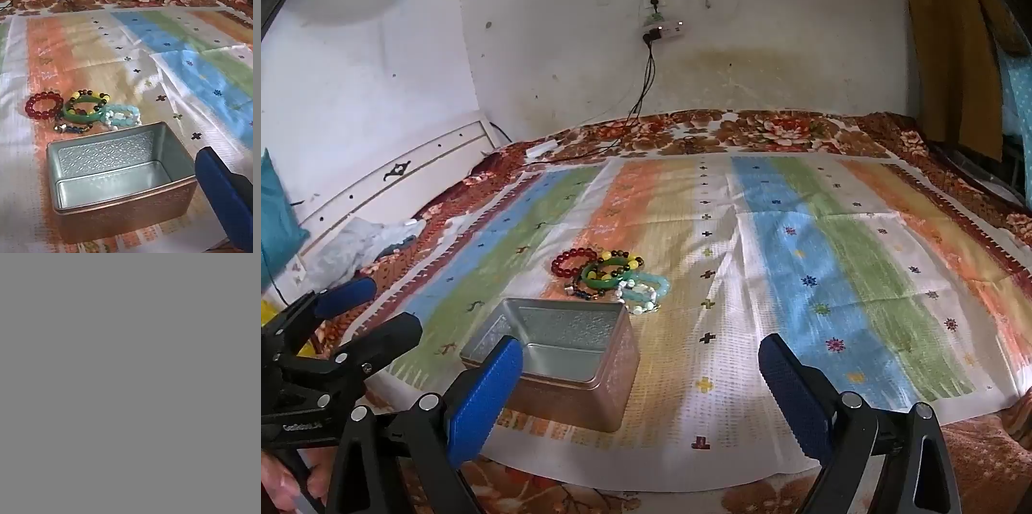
### Give the depth of the striped cloth at (231, 75) relative to the camera.
[A] 2.088 m [B] 0.538 m [C] 0.273 m [D] 1.060 m
[B] 0.538 m

### Give the depth of the open empty metal tin box at (120, 178) relative to the camera.
[A] 0.191 m [B] 0.309 m
[B] 0.309 m

### Give the depth of the point at (143, 186) relative to the camera.
[A] 0.516 m [B] 0.175 m [C] 0.300 m
[C] 0.300 m

### Give the depth of the point at (31, 98) relative to the camera.
[A] 0.420 m [B] 0.264 m
[A] 0.420 m

